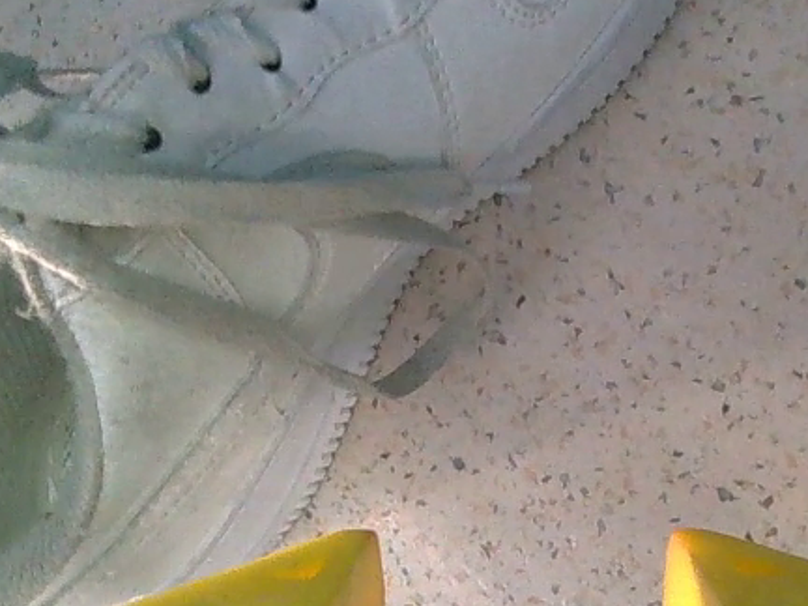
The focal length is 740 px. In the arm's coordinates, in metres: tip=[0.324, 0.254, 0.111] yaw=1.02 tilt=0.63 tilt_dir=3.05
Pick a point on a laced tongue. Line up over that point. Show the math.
Laced tongue: at (25, 186)
Where the gripper would land: (641, 467)
Error right in the picture ≈ -0.077 m
Error up in the picture ≈ 0.054 m
Picture right, in the arm's axes = (cos(yaw), sin(yaw)) = (cos(1.02), sin(1.02)) = (0.523, 0.852)
Picture up, in the arm's axes = (-sin(yaw), cos(yaw)) = (-0.852, 0.523)
Move = error right · picture right + error up · picture up = -0.077 · (0.523, 0.852) + 0.054 · (-0.852, 0.523) = (-0.086, -0.037) m
Goal = tip + move = (0.324, 0.254) + (-0.086, -0.037) = (0.238, 0.217) m
Length of the move = √((-0.086)² + (-0.037)²) = 0.094 m
Lined up before moving (within 0.02 m)? 0.094 ≥ 0.02, so no
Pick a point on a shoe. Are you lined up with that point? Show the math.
Shoe: at (178, 255)
Where the gripper would land: (641, 467)
Error right in the picture ≈ -0.067 m
Error up in the picture ≈ 0.047 m
Picture right, in the arm's axes = (cos(yaw), sin(yaw)) = (cos(1.02), sin(1.02)) = (0.523, 0.852)
Picture up, in the arm's axes = (-sin(yaw), cos(yaw)) = (-0.852, 0.523)
Move = error right · picture right + error up · picture up = -0.067 · (0.523, 0.852) + 0.047 · (-0.852, 0.523) = (-0.075, -0.033) m
Goal = tip + move = (0.324, 0.254) + (-0.075, -0.033) = (0.249, 0.221) m
Length of the move = √((-0.075)² + (-0.033)²) = 0.082 m
Lined up (within 0.02 m)? 0.082 ≥ 0.02, so no
